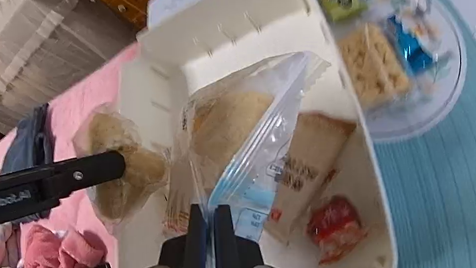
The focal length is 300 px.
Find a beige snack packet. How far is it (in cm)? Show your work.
Location: (321, 135)
Edge pixels: (270, 233), (329, 116)
Size in pixels = sqrt((329 - 270)^2 + (233 - 116)^2) = 131 px
Physical size: about 11.8 cm
Depth = focal length * physical size / size in pixels = 300 * 11.8 / 131 = 27.0 cm
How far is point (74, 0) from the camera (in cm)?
125.7
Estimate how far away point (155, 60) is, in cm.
41.2
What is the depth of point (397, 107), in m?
0.25
